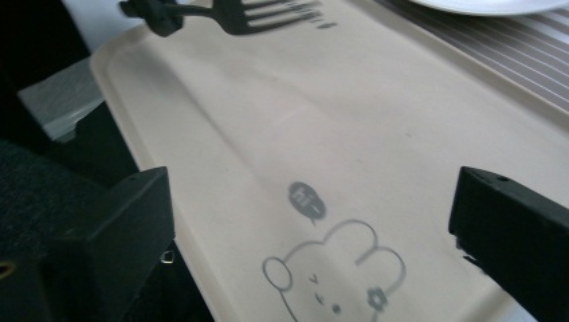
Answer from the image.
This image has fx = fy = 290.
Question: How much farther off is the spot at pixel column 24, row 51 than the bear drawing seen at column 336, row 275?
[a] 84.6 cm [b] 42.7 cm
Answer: a

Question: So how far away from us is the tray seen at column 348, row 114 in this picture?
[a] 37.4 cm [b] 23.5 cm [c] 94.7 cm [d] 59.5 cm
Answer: b

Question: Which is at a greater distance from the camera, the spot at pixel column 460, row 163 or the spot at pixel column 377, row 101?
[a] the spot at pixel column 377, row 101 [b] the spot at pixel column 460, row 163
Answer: a

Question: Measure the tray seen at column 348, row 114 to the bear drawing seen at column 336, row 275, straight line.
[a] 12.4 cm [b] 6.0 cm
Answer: a

